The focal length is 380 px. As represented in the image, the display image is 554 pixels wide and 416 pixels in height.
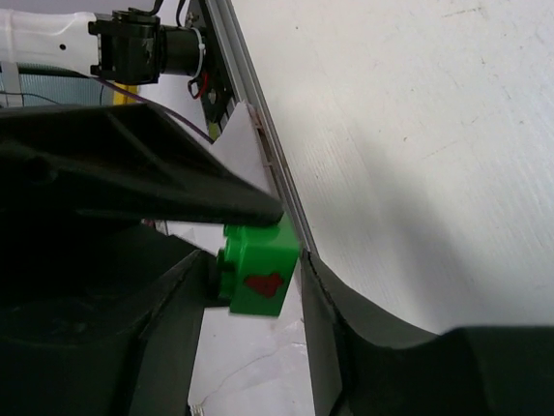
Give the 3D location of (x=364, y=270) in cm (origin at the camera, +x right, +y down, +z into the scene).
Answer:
(6.6, 4.8, 29.0)

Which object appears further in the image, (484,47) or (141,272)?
(484,47)

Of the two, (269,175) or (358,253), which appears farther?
(269,175)

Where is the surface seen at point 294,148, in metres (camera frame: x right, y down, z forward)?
(0.017, -0.057, 0.366)

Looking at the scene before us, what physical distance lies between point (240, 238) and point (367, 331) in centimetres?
6.8

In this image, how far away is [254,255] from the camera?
0.418 feet

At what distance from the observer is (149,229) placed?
7.32 inches

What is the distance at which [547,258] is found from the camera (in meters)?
0.177

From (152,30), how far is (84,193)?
41.3 centimetres

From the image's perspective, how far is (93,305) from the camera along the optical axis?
0.135 m

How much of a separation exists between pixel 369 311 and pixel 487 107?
0.159 metres

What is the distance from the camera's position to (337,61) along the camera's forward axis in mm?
298

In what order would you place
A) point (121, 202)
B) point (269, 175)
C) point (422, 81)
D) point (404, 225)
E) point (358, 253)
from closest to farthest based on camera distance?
point (121, 202) < point (422, 81) < point (404, 225) < point (358, 253) < point (269, 175)

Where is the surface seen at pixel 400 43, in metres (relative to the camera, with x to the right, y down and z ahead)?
(0.079, -0.105, 0.243)

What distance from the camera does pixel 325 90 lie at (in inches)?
12.42

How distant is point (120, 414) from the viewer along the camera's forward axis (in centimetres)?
6.5

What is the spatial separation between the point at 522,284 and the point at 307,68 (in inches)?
9.34

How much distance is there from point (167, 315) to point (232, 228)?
5.5cm

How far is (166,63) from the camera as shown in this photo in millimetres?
500

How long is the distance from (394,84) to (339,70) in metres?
0.062

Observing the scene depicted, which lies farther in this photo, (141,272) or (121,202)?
(141,272)

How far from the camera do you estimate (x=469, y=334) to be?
3.4cm

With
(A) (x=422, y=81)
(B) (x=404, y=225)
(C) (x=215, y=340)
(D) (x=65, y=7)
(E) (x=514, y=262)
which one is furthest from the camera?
(D) (x=65, y=7)
